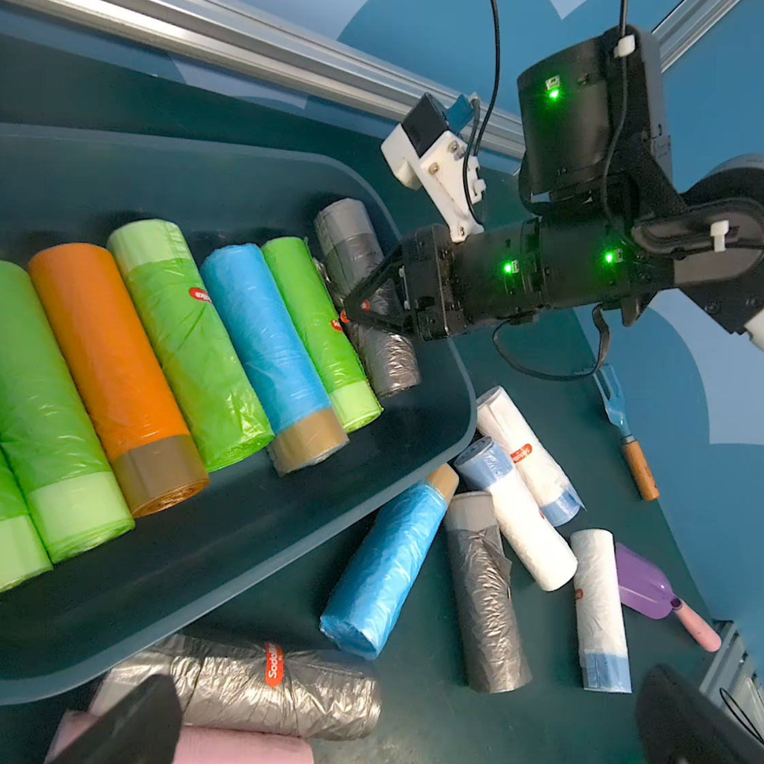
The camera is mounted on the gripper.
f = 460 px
Operator: An instruction says 'move ___ from the orange roll located at (94, 320) to reach the grey roll located at (479, 564)' in the camera's view. Which word would make it wrong, right or left?
Robot: left
Operator: To touch the orange roll located at (94, 320) and then the grey roll located at (479, 564), should the gripper travel to the left or right?
Robot: right
Operator: If the orange roll located at (94, 320) and the grey roll located at (479, 564) swapped places, would the orange roll located at (94, 320) end up closer to the camera than it is now?
Robot: no
Operator: Someone ordered these by distance from the lens, farthest first: the grey roll located at (479, 564), then the orange roll located at (94, 320). Is that wrong or correct?
Robot: correct
